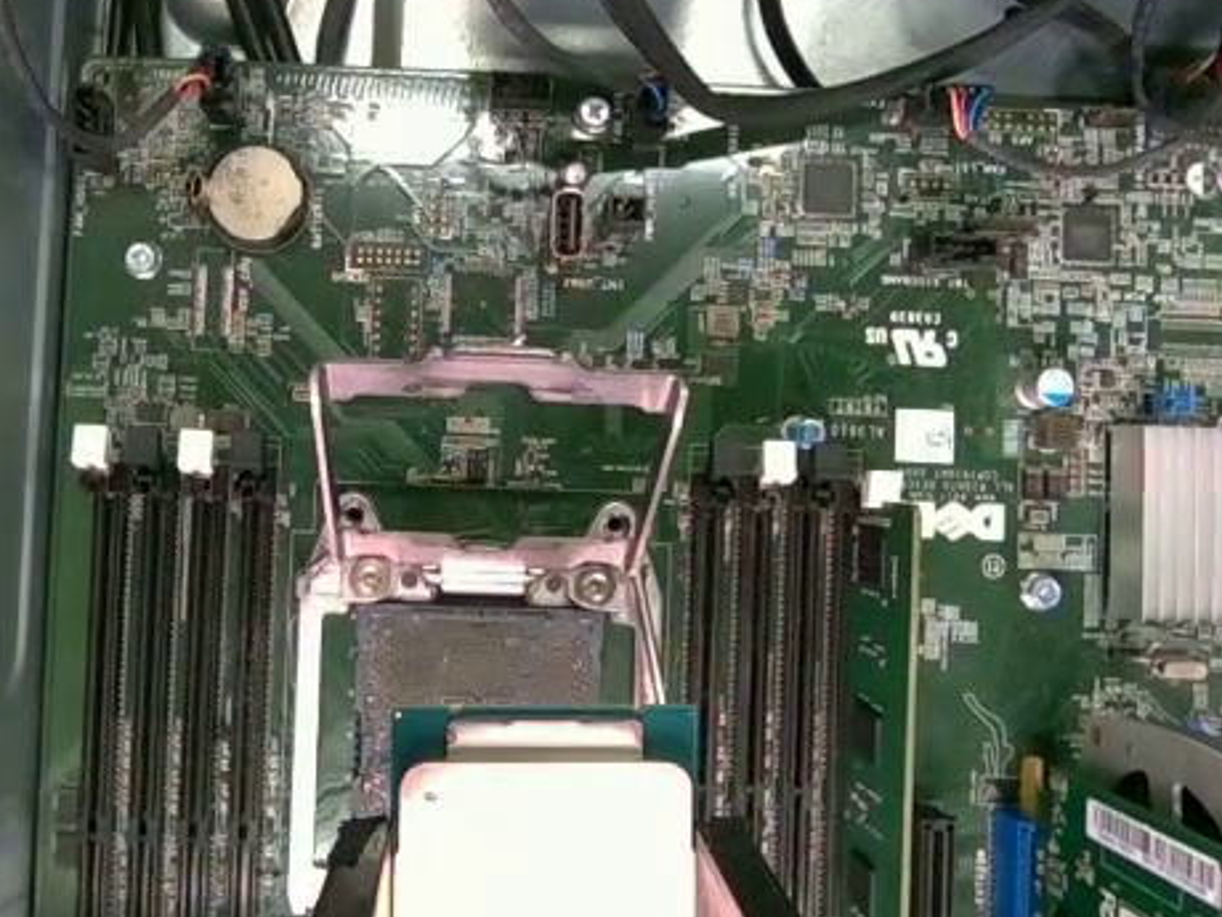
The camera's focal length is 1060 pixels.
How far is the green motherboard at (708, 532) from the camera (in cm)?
22.7
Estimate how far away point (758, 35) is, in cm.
24.4
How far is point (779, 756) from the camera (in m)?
0.22
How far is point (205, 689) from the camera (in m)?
0.22
